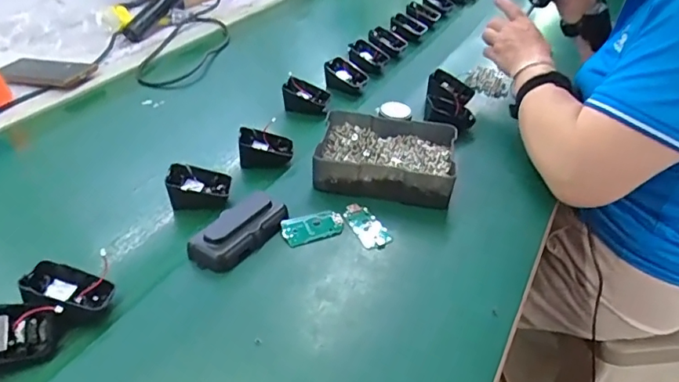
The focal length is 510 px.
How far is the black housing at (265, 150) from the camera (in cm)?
63.2
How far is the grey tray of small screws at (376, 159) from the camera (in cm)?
60.5
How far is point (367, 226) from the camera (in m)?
0.534
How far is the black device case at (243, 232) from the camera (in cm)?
51.1
